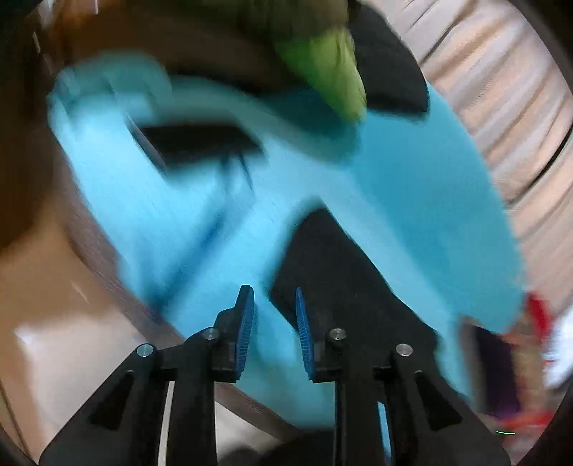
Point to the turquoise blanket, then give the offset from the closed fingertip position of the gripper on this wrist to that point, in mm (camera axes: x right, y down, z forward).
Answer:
(412, 201), offset (425, -139, 462)

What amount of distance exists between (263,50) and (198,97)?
0.501 feet

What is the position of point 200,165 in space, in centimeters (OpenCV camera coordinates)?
(-6.6, -6.0, 17.8)

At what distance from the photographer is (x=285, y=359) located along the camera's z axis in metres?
0.12

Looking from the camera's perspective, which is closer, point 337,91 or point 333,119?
point 337,91

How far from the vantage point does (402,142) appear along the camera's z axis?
55.2 cm

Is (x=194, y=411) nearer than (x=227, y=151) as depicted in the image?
Yes

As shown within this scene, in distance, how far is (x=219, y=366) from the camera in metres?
0.07

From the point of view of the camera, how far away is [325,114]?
0.58m

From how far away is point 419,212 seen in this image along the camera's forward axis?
594 mm

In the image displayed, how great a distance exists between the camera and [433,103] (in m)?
0.48

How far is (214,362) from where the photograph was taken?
6.6cm

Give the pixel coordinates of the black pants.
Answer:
(340, 272)

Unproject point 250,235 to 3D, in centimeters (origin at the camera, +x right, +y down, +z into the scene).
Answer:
(-2.0, 0.1, 17.1)

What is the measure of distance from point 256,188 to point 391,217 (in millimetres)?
557

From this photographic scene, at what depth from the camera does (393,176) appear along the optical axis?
1.935 feet

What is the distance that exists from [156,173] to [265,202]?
10.7cm

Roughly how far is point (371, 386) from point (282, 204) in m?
0.20

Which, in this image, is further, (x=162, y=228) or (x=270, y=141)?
(x=270, y=141)
